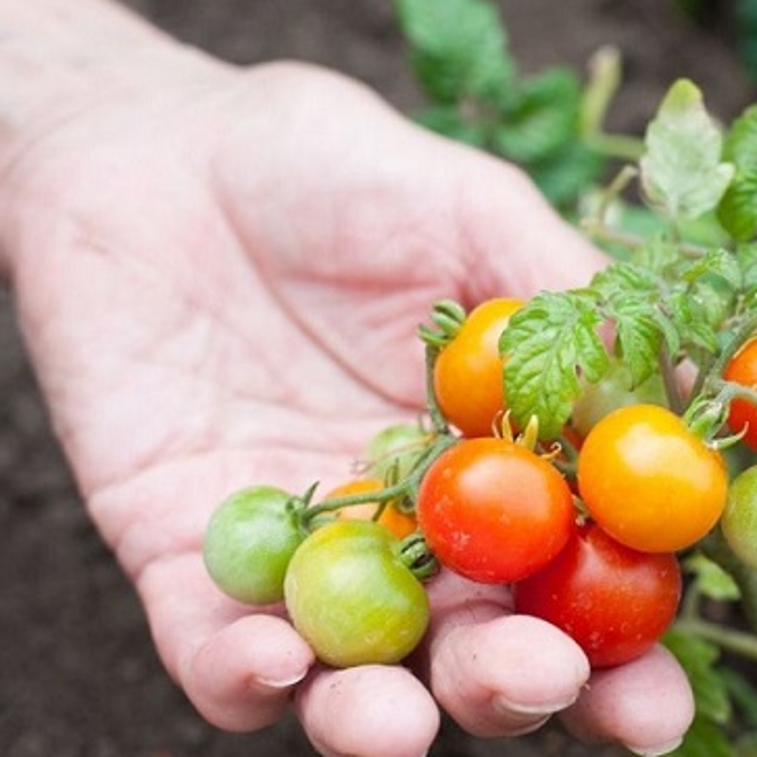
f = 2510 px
[request] Is the cherry tomato at (605,597)'s width bigger than 1.3 centimetres? Yes or no?
[reply] yes
